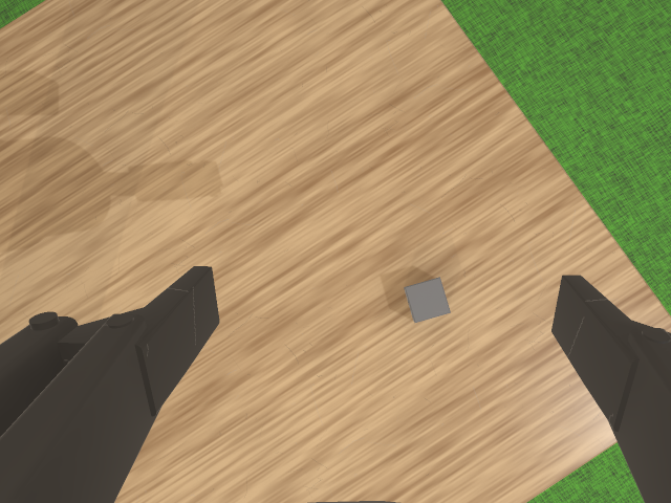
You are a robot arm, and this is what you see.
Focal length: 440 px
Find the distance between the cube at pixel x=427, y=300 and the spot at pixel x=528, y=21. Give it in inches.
51.1
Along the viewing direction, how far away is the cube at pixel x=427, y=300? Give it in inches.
13.0
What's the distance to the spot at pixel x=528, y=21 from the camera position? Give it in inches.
50.2
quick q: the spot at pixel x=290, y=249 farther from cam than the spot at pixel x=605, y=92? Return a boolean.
false
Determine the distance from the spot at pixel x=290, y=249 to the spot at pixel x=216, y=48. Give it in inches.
7.7
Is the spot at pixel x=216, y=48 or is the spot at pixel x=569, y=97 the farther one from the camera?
spot at pixel x=569, y=97
